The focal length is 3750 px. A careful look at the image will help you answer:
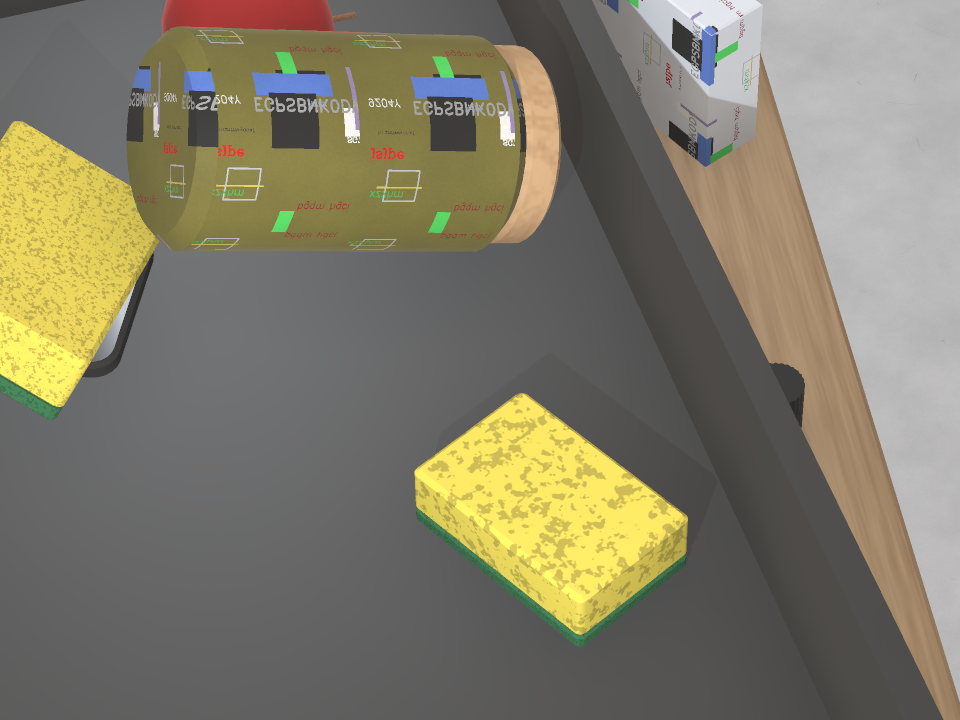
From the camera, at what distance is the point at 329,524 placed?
136.9 centimetres

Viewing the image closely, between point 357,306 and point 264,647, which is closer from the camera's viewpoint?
point 264,647

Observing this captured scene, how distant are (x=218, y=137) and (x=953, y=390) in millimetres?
967

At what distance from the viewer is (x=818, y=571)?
50.28 inches

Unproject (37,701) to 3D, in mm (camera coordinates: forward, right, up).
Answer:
(1316, -155, -120)

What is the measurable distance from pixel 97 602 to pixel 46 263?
12.6 centimetres

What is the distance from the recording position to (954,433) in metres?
2.212

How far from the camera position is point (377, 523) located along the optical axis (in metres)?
1.369

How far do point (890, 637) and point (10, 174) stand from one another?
0.382m

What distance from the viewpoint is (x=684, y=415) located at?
1402 mm

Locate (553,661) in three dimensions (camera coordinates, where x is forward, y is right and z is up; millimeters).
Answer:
(1325, 26, -106)

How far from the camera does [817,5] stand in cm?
246.2

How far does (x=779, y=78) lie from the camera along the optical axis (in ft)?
7.927

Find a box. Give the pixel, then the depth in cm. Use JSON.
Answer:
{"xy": [692, 67], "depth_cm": 146.3}

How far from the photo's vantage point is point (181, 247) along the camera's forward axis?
1.381 m

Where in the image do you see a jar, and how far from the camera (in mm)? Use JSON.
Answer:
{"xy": [340, 141], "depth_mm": 1371}

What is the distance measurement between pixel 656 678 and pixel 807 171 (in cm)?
107.4

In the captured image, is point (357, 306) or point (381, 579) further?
point (357, 306)

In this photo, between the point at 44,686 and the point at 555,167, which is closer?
the point at 44,686
